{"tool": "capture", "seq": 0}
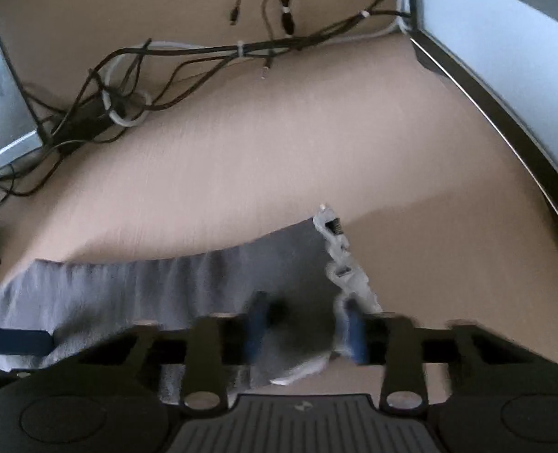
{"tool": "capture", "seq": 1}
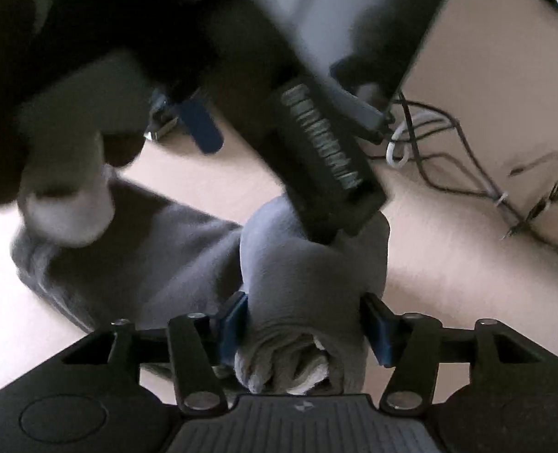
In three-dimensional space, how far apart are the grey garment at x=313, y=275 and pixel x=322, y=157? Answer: Roughly 0.043 metres in a straight line.
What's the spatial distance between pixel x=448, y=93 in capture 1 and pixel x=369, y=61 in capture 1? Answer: Close to 0.210 metres.
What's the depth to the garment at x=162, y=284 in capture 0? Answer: I'd say 0.213 metres.
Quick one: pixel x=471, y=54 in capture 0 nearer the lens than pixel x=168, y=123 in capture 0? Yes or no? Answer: Yes.
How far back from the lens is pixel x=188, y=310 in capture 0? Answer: It's about 0.190 metres away.
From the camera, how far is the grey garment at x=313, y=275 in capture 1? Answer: Its depth is about 0.124 metres.
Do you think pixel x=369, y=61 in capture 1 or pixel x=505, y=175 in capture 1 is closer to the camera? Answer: It looks like pixel x=369, y=61 in capture 1 is nearer.
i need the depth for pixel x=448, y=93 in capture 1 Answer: Roughly 0.408 metres.
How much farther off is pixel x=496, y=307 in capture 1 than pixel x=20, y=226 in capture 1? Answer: By about 0.082 metres.
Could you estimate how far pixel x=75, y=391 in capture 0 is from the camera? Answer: 0.054 metres, roughly.
